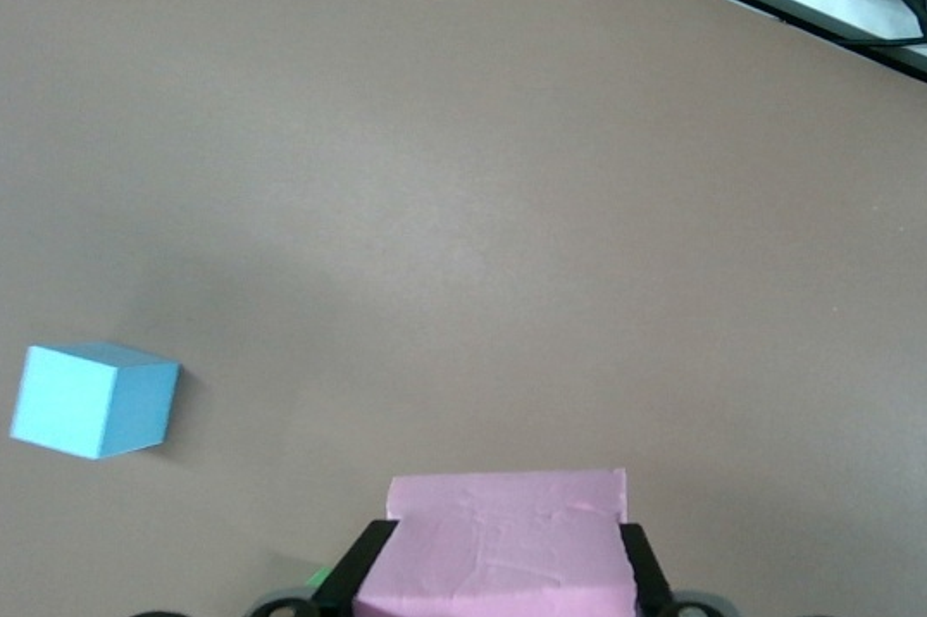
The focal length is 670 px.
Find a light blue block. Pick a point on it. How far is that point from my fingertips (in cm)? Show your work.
Where the fingertips would meet: at (504, 578), depth ≈ 16.4 cm
Light blue block: at (95, 400), depth ≈ 40.6 cm
Ahead = object depth - fingertip depth = 40.6 - 16.4 = 24.2 cm
Right of the fingertips ≈ -26.6 cm
Down from the fingertips ≈ -1.7 cm
Straight-line distance = √(ahead² + right² + down²) = √(24.2² + (-26.6)² + (-1.7)²) = 36.0 cm
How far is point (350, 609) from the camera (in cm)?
12.7
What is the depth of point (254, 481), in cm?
45.9
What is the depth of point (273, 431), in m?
0.457
